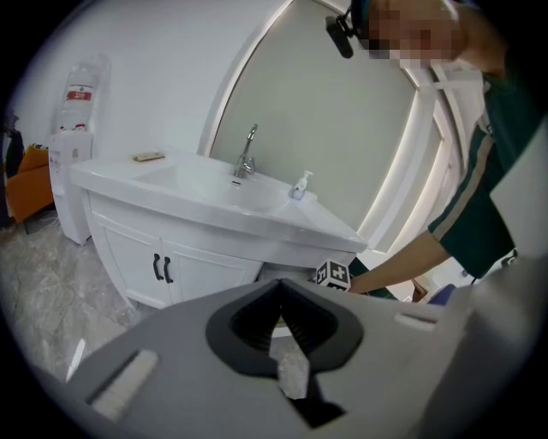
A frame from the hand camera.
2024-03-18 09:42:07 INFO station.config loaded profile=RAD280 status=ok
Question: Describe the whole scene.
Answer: A wide-angle view shows a white vanity with a sink in a bright room with a grey marbled floor, with a black gripper in the foreground. A water dispenser and part of an orange seat are on the left. On the right, a person in a dark green top with a light stripe is reaching in.

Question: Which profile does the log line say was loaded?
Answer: The log line says profile RAD280 was loaded.

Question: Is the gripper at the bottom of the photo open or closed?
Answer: The two black jaws look closed or nearly closed, with their tips close together.

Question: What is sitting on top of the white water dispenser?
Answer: A clear water bottle

Question: From where this photo was taken, how far away is pixel (329, 175) in cm?
Answer: about 92.3 cm

